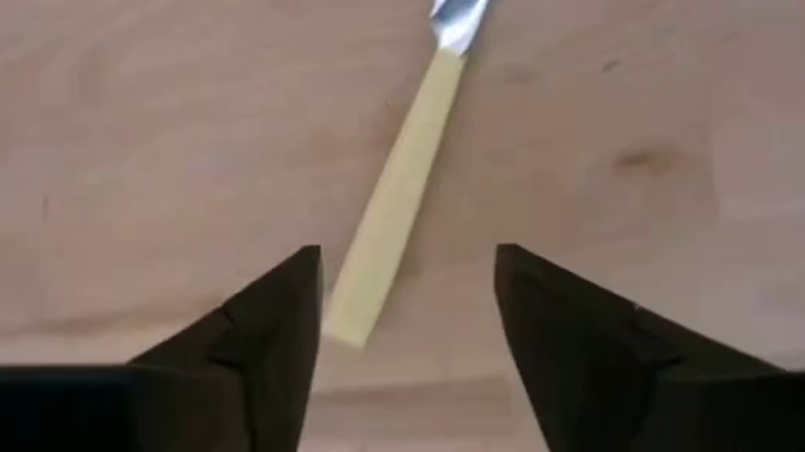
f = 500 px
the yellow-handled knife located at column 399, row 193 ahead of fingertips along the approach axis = 0.07 metres.
